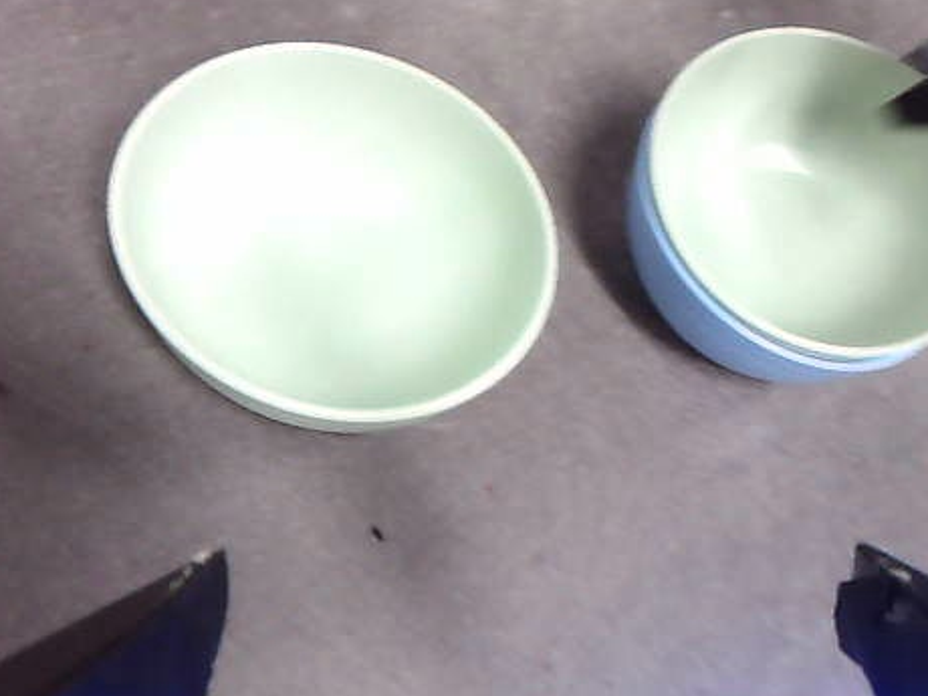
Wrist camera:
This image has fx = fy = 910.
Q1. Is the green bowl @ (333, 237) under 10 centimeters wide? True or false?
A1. false

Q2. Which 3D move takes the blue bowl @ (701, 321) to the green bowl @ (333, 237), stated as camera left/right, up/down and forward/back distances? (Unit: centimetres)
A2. 13.7 to the left / 3.1 up / 0.4 back

